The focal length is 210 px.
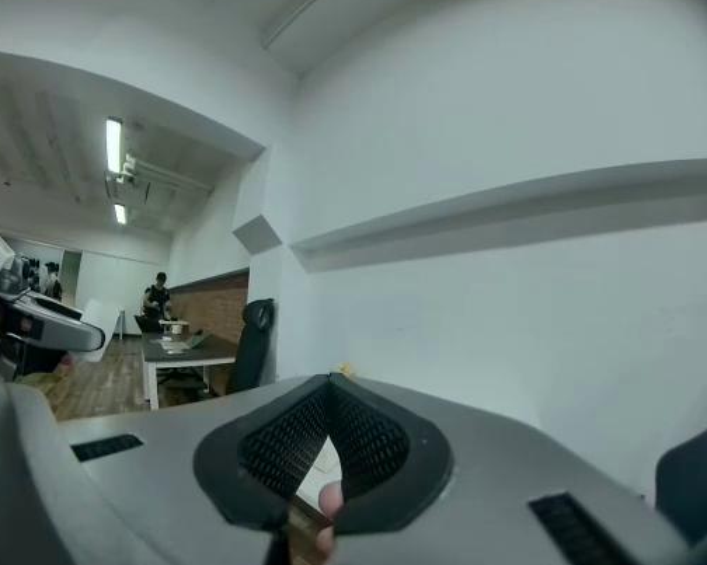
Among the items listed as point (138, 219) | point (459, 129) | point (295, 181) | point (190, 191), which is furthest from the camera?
point (138, 219)

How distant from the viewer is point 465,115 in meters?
0.611

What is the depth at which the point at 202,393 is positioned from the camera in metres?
2.044

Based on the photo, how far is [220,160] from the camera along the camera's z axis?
2.407 m

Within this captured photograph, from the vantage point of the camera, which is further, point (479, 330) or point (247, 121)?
point (247, 121)

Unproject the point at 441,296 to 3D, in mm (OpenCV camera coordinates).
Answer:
(335, 55, 794)

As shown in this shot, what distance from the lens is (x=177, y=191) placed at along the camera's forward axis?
2718mm

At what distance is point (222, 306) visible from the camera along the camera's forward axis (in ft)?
6.654

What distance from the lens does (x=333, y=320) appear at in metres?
1.090

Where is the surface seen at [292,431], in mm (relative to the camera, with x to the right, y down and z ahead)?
(-25, 64, 79)

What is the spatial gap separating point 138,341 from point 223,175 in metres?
4.342

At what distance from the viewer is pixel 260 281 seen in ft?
4.007

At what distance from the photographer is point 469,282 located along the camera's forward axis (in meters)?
0.740

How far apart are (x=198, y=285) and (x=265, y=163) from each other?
248.7 centimetres

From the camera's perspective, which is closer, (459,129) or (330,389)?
(330,389)

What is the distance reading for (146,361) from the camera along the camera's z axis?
0.915 m

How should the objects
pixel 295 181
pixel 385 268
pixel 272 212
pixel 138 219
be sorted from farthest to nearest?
pixel 138 219
pixel 295 181
pixel 272 212
pixel 385 268

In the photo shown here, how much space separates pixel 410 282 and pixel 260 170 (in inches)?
43.32

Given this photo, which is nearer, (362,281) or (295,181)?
(362,281)

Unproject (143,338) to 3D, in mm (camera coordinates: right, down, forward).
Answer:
(-1871, 544, 1363)

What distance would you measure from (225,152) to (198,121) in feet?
6.199

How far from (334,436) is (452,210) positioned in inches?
32.46

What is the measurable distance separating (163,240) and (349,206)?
6.142 m
